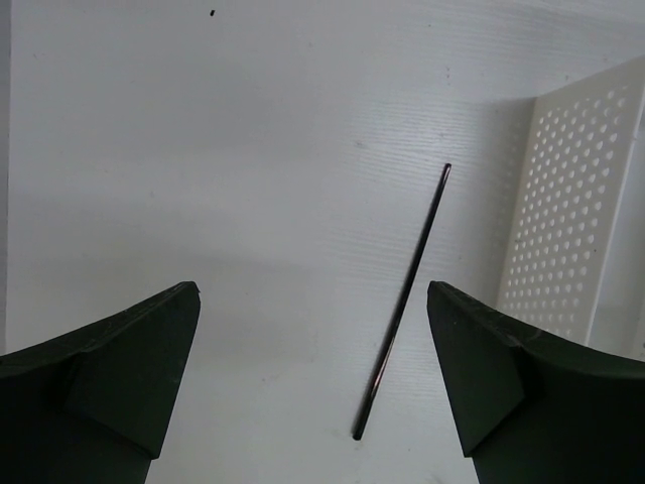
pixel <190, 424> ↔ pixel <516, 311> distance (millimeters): 264
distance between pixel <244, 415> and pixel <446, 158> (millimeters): 254
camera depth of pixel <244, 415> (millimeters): 313
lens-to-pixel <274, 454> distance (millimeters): 319
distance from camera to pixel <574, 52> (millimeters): 283
